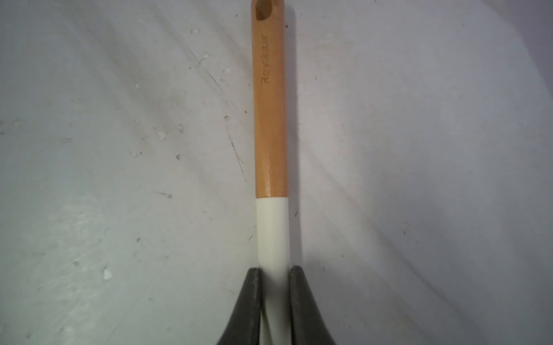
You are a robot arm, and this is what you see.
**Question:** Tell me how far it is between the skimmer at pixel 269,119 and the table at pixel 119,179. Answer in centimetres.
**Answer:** 8.3 centimetres

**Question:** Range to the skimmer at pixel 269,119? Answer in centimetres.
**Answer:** 10.1 centimetres

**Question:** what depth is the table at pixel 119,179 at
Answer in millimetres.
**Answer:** 100 millimetres

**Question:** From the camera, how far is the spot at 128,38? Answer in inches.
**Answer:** 4.6 inches

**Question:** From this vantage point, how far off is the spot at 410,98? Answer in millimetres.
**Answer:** 140 millimetres

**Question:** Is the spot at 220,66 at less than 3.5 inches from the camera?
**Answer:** No

